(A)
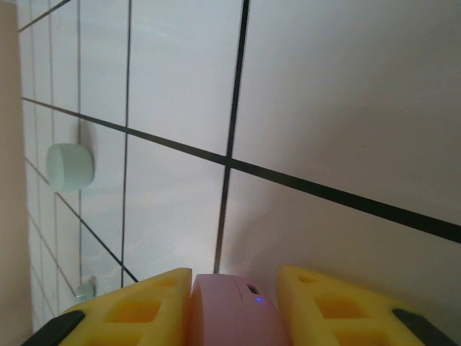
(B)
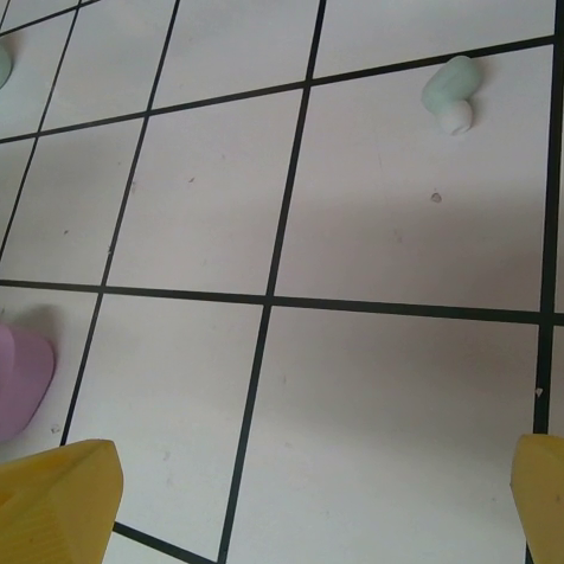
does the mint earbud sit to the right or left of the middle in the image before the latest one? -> Left
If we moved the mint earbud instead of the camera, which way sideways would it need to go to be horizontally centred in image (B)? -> Left
